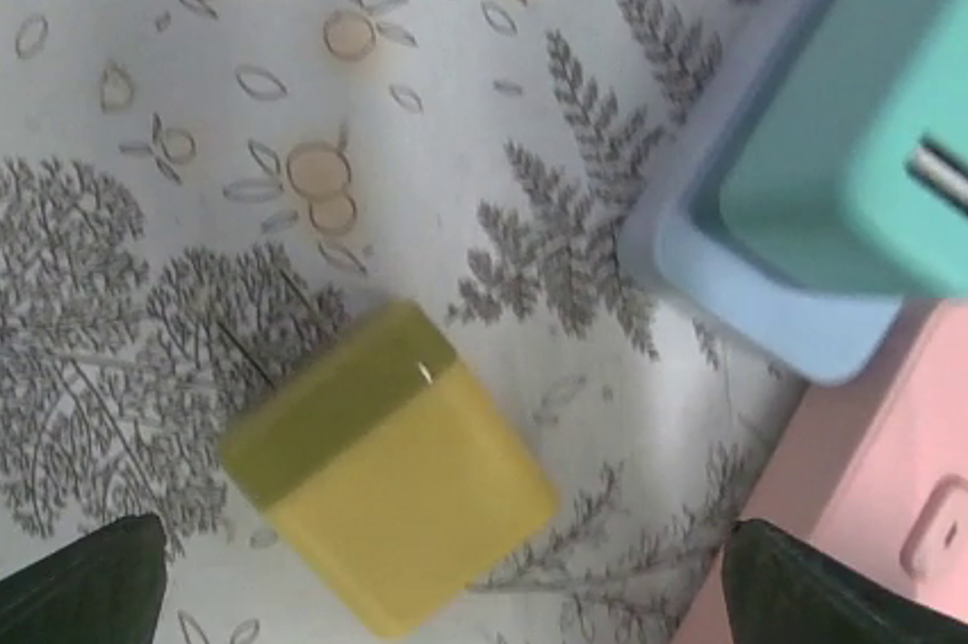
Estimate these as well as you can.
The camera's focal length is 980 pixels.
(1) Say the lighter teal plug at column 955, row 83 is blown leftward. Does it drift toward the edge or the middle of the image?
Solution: The middle
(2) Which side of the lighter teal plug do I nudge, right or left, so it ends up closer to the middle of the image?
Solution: Right
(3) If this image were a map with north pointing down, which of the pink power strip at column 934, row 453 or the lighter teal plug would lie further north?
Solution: The pink power strip
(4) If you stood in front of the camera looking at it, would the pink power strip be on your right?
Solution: No
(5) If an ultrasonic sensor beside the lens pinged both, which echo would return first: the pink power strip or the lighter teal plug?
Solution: The lighter teal plug
